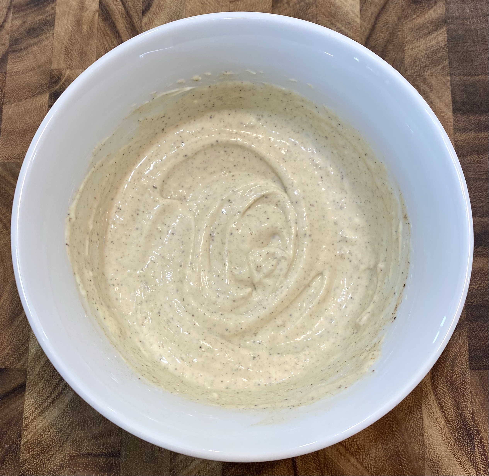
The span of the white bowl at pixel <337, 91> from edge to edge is 0.158 m.
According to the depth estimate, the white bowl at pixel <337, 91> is 0.232 m from the camera.
